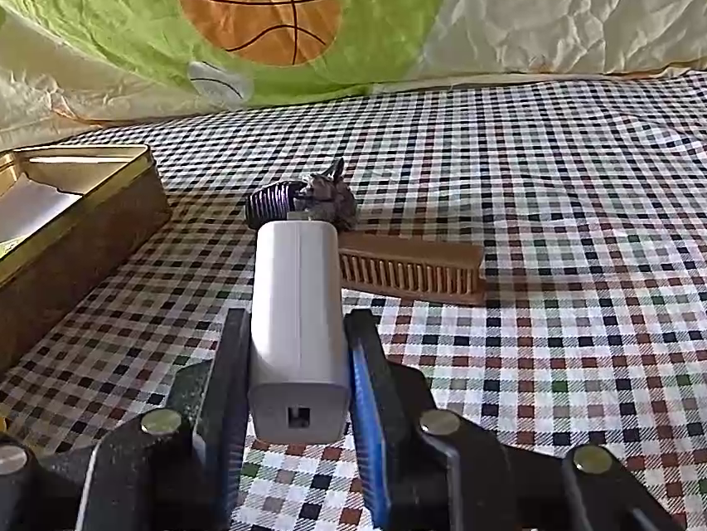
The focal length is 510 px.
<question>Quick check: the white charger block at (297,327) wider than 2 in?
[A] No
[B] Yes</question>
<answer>[A] No</answer>
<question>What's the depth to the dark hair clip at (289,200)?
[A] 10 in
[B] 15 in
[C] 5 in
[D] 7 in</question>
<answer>[A] 10 in</answer>
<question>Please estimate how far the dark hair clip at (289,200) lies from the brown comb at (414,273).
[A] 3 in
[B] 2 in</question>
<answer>[A] 3 in</answer>
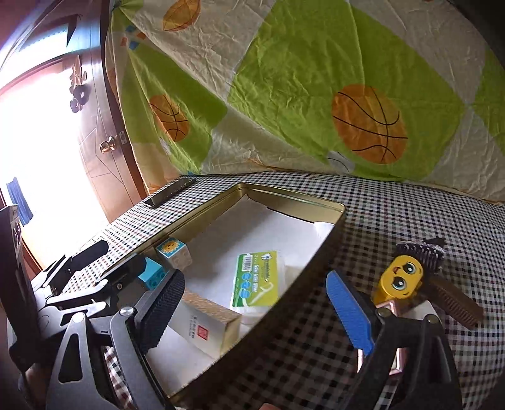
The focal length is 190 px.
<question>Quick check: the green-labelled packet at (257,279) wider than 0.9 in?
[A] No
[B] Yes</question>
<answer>[B] Yes</answer>
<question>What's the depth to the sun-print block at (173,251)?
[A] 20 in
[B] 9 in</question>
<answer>[B] 9 in</answer>
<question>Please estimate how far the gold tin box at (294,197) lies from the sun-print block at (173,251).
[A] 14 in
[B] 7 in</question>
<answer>[B] 7 in</answer>
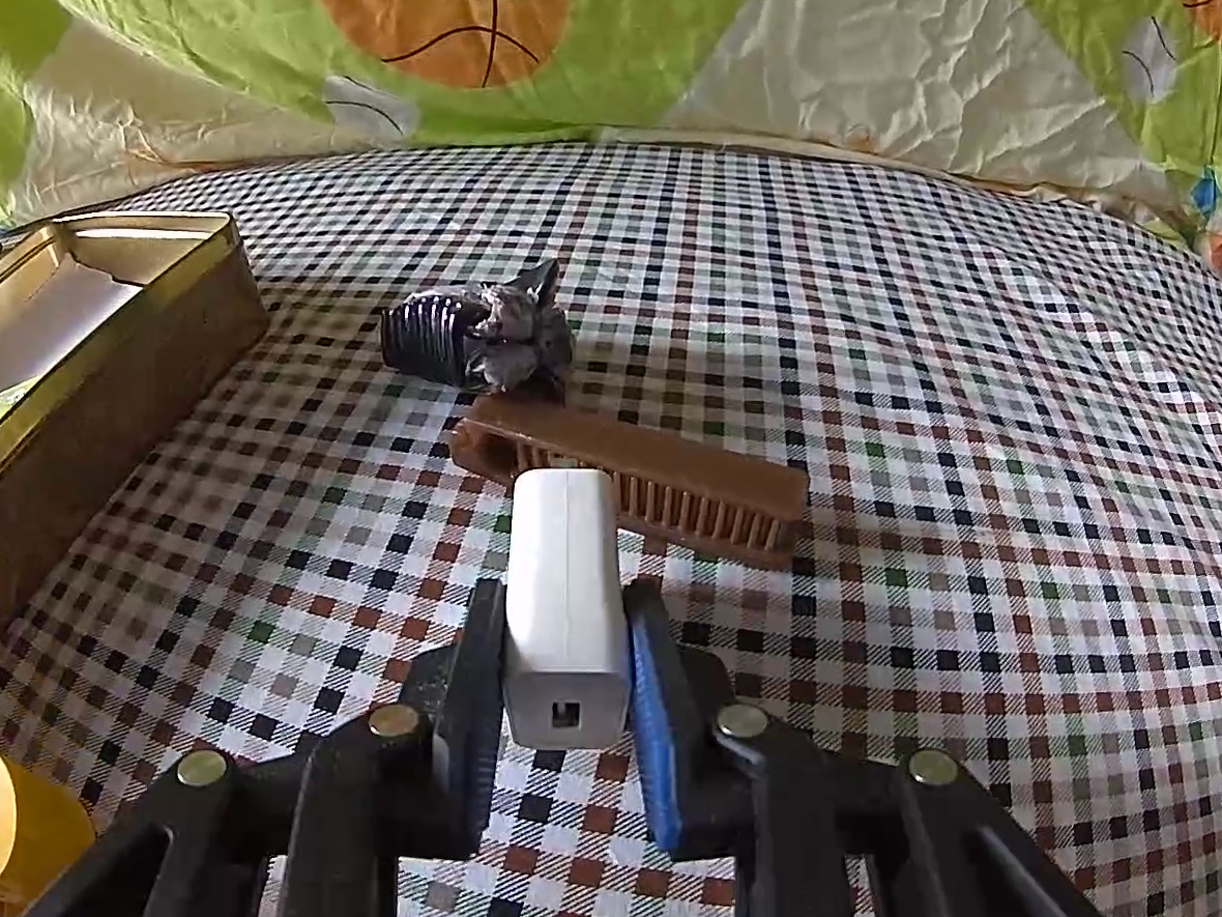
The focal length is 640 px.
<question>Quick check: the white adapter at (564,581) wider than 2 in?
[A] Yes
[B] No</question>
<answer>[B] No</answer>
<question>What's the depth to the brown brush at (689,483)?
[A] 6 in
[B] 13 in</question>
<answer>[A] 6 in</answer>
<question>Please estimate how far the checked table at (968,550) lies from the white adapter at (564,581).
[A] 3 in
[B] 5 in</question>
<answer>[B] 5 in</answer>
